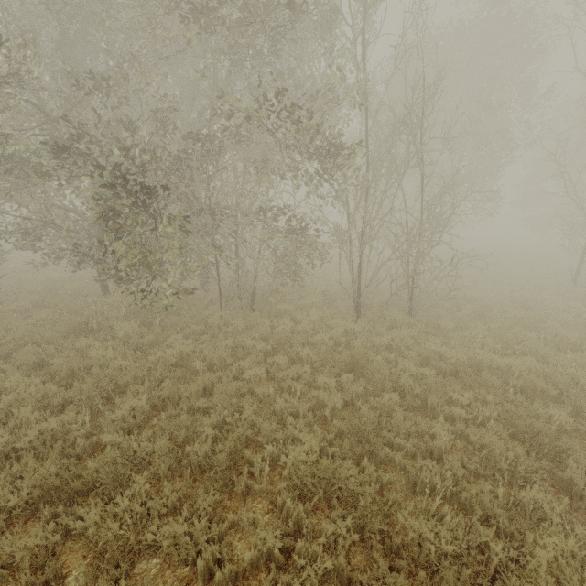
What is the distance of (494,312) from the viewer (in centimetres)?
1097

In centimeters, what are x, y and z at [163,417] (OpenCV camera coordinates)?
(-239, 228, 539)

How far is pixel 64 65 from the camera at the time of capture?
811 centimetres

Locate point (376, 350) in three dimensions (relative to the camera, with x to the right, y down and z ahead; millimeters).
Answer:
(2372, 1620, 8297)

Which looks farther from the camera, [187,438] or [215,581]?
[187,438]

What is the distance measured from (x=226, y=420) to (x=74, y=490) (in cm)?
212

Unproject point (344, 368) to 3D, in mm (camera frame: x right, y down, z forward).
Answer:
(1241, 1813, 7031)

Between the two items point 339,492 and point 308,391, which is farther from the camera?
point 308,391

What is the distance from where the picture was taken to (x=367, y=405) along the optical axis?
5.82 m

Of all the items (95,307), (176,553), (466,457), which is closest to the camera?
(176,553)

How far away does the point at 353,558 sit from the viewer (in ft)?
11.3

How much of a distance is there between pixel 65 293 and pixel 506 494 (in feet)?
52.5

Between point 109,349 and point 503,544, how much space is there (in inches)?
341

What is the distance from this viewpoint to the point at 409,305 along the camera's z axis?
1039cm

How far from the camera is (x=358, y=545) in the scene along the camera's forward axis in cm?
357

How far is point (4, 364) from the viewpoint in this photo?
22.8 ft

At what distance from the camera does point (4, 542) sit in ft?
11.4

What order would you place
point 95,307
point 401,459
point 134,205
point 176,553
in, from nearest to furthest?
point 176,553, point 401,459, point 134,205, point 95,307

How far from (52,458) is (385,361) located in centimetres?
639

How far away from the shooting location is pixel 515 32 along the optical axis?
1716cm

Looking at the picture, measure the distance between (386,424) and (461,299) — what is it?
27.2 ft

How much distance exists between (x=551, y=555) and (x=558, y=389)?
4.19 metres

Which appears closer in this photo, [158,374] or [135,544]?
[135,544]
